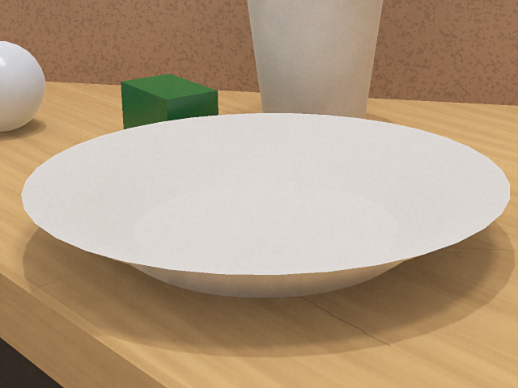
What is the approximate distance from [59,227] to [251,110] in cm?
21.9

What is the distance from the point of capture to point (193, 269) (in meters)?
0.259

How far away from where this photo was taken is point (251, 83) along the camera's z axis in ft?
1.754

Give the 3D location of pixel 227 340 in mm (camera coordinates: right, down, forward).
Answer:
(-9, 41, 269)

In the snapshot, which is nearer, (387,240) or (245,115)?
(387,240)

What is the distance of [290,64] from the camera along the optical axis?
1.392 ft

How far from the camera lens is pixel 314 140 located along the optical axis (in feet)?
1.292

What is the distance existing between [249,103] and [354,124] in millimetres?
127

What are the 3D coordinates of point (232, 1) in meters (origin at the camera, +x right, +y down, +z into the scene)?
(-0.014, -0.104, 0.522)

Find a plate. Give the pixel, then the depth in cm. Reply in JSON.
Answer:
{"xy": [265, 200], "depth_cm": 36.2}

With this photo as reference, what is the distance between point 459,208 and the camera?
32.2 cm

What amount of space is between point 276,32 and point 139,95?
6.5 cm

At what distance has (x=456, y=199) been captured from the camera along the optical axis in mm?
331

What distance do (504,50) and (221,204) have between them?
209 millimetres

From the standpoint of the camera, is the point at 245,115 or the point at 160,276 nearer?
the point at 160,276

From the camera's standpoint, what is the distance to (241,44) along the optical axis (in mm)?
529

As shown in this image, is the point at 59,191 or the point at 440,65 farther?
the point at 440,65

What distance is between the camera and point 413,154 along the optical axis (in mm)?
370
